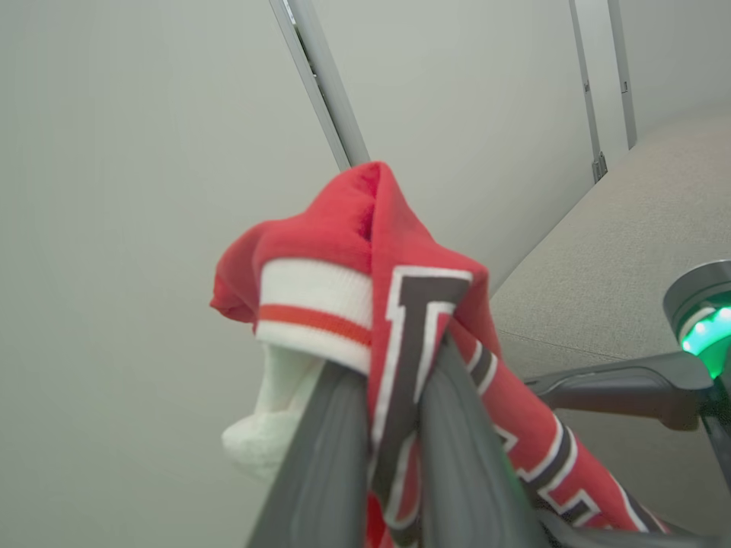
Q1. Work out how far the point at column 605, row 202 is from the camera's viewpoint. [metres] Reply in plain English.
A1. The estimated depth of the point at column 605, row 202 from the camera is 0.635 metres.

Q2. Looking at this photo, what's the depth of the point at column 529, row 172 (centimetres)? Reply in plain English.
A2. Seen from the camera, the point at column 529, row 172 lies at a depth of 107.9 centimetres.

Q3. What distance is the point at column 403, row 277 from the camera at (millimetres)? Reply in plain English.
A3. The estimated depth of the point at column 403, row 277 from the camera is 73 millimetres.

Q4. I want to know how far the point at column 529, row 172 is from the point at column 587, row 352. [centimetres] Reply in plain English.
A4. The real-world distance between the point at column 529, row 172 and the point at column 587, row 352 is approximately 82.2 centimetres.

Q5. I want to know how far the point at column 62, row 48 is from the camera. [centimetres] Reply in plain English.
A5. The distance between the lens and the point at column 62, row 48 is 43.7 centimetres.

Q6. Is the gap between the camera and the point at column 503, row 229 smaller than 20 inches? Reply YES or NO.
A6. NO.

